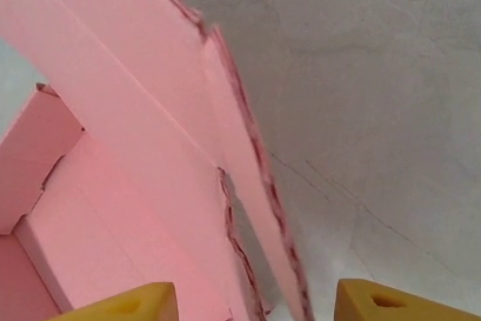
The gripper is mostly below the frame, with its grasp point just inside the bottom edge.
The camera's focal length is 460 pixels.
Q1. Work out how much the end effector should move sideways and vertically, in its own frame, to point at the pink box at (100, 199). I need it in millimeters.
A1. Move the gripper 83 mm left and 73 mm down.

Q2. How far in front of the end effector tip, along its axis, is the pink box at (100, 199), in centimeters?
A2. It's 14.4 cm.

